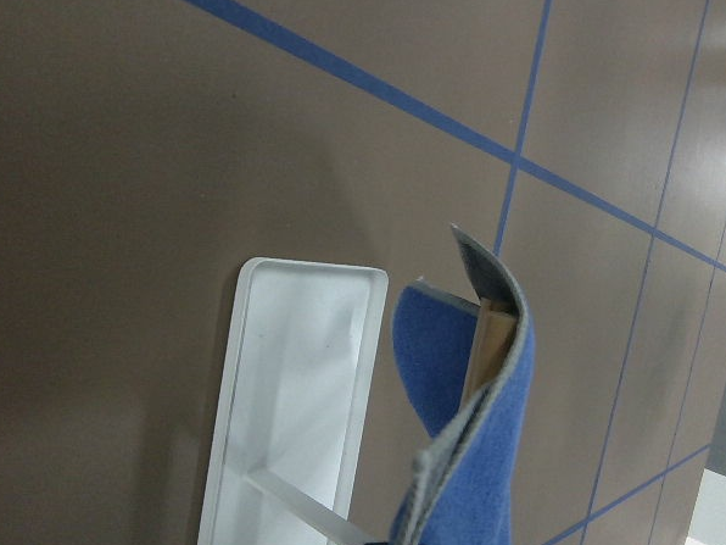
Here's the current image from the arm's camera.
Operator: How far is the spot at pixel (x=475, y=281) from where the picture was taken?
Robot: 25.6 cm
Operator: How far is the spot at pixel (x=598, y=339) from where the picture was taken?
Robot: 67.5 cm
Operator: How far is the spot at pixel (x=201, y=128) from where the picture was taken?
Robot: 25.3 cm
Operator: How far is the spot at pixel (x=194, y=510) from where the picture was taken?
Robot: 28.8 cm
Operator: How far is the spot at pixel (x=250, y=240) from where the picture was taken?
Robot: 28.3 cm
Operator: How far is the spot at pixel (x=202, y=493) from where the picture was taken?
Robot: 29.0 cm
